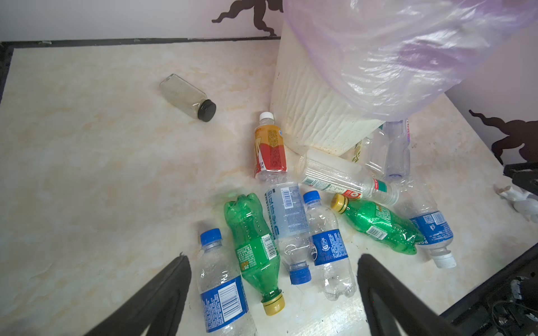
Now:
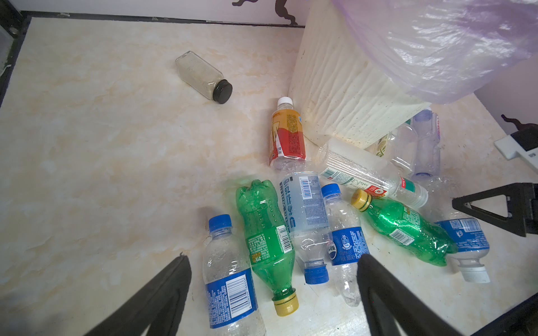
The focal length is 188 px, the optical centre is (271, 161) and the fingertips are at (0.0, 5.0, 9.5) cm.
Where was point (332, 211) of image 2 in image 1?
[312, 217]
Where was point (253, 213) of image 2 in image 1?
[240, 226]
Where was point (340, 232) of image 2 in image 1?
[319, 235]
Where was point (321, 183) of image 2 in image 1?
[302, 191]
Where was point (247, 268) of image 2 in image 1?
[237, 275]
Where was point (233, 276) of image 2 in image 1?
[224, 285]
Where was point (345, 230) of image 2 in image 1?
[323, 233]
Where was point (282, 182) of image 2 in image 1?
[266, 193]
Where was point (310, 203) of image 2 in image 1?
[291, 212]
